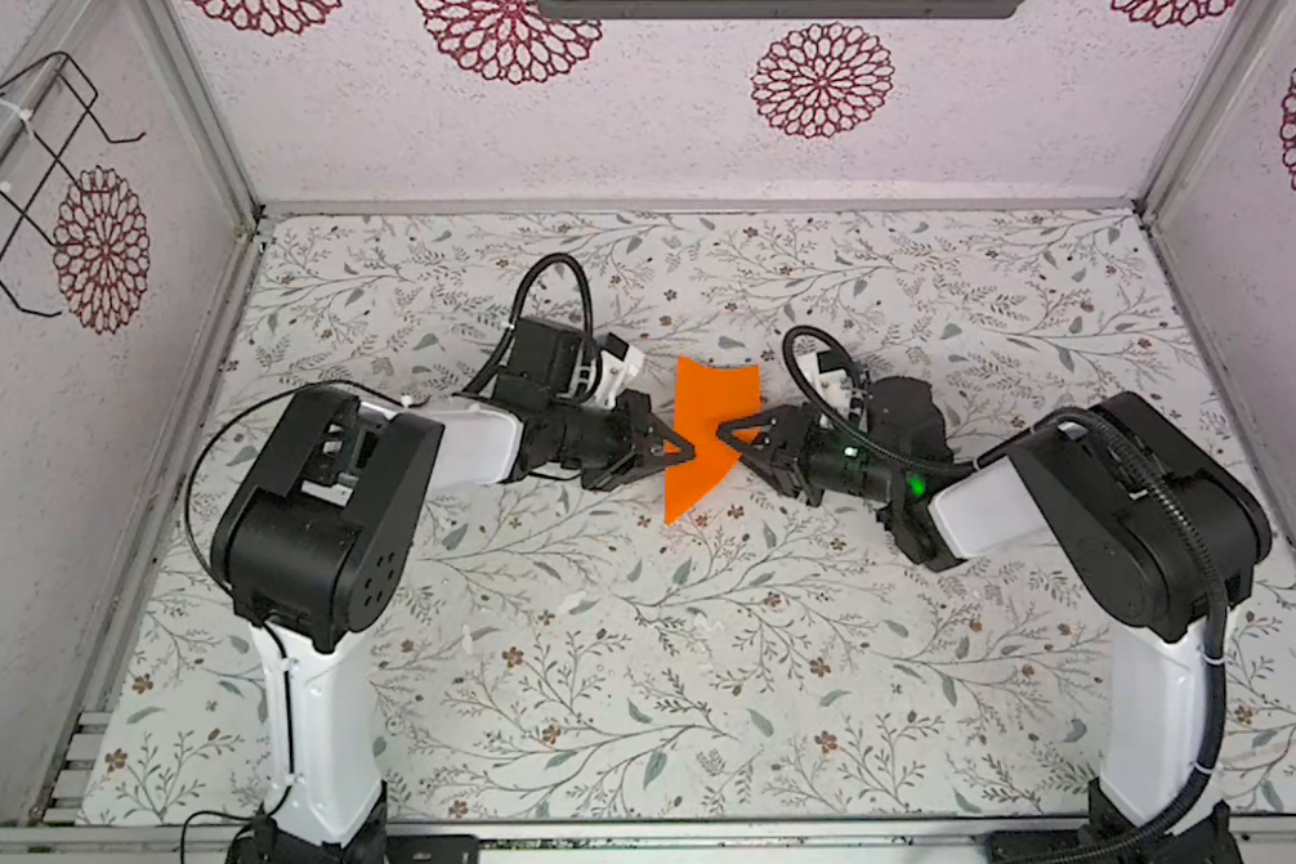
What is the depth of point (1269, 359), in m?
1.084
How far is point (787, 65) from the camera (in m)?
1.138
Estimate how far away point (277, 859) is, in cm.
65.6
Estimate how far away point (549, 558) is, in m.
0.938
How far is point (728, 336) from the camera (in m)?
1.116
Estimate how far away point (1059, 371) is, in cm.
107.9
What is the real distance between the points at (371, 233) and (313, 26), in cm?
26.5
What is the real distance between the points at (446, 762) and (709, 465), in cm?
35.3
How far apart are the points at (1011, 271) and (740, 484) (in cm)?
46.8
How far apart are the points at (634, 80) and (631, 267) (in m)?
0.225
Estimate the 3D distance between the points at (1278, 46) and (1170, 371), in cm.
37.2
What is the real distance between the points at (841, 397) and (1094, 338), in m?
0.374
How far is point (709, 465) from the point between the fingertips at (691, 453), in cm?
2.3
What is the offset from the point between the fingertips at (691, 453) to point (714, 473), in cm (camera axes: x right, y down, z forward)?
2.3, 1.7, -1.1
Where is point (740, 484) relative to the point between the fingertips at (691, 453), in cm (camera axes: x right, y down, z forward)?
5.0, 3.3, 1.1
